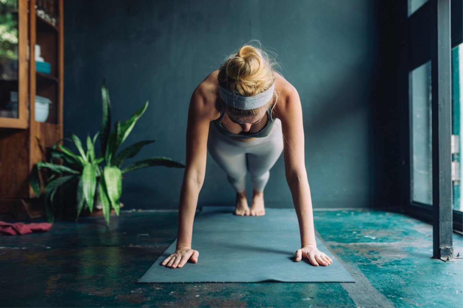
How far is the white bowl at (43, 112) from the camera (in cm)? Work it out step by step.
Edge pixels: (42, 102), (42, 122)
Actual size ≈ 16.3 cm
Size in pixels = 122 − 102 = 20 px
Focal length ≈ 320 px
Distance from the camera = focal length × actual size / size in pixels = 320 × 16.3 / 20 = 260.8 cm
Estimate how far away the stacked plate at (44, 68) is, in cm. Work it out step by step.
Edge pixels: (35, 67), (51, 67)
Actual size ≈ 13.0 cm
Size in pixels = 51 − 35 = 16 px
Distance from the camera = focal length × actual size / size in pixels = 320 × 13.0 / 16 = 260.0 cm
